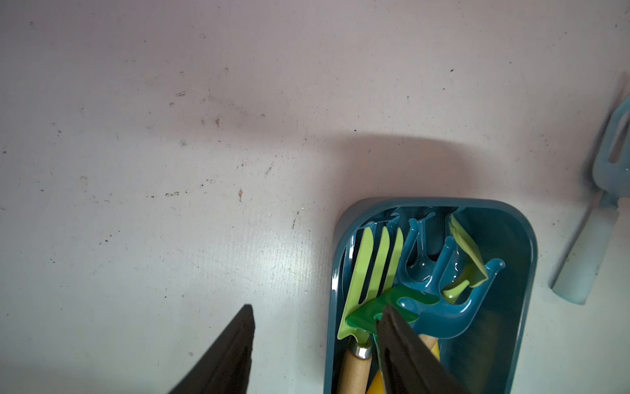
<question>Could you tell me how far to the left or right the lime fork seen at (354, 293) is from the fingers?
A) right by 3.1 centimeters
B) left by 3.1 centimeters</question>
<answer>A) right by 3.1 centimeters</answer>
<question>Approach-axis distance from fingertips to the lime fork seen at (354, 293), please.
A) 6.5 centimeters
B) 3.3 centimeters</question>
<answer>A) 6.5 centimeters</answer>
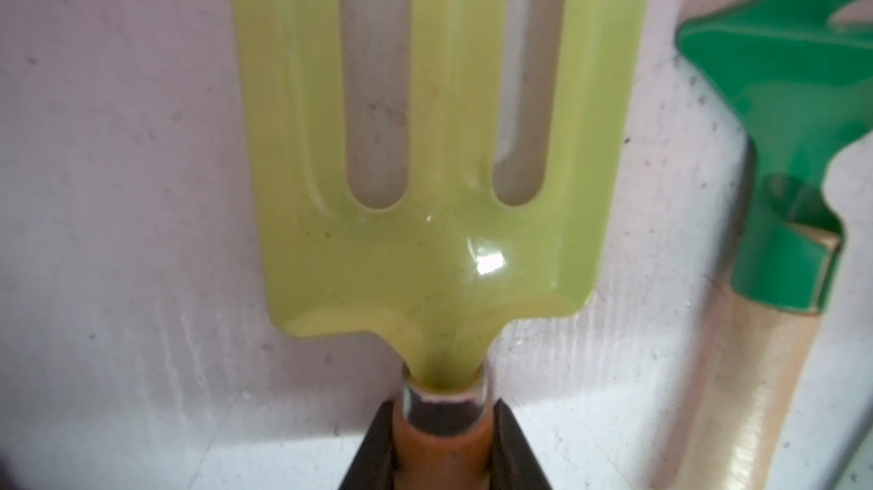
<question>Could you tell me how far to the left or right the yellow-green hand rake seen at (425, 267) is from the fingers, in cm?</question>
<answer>Left by 0.3 centimeters.</answer>
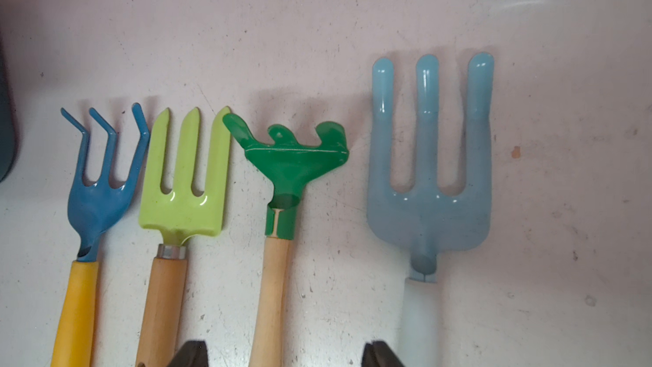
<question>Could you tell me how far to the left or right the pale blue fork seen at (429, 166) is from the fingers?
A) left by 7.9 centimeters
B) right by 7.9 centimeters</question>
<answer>B) right by 7.9 centimeters</answer>
